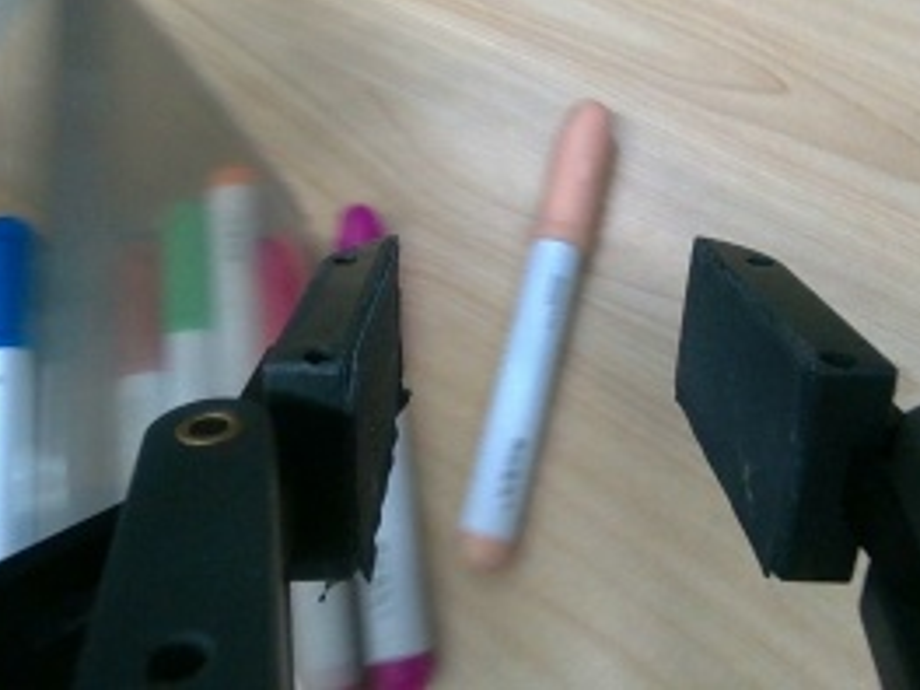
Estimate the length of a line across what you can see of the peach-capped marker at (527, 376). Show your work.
Physical size ≈ 13.7 cm
Endpoints: (480, 564), (597, 102)
Apparent size = √((597 - 480)² + (564 - 102)²) = 477 px
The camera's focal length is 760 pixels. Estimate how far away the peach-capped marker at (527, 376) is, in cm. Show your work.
Depth = focal length · physical size / apparent size = 760 · 13.7 / 477 = 21.8 cm
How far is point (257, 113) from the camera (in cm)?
27.7
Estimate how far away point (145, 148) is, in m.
0.285
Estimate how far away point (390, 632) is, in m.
0.189
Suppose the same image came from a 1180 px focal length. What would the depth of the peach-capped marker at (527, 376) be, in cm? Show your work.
Depth = focal length · physical size / apparent size = 1180 · 13.7 / 477 = 33.9 cm
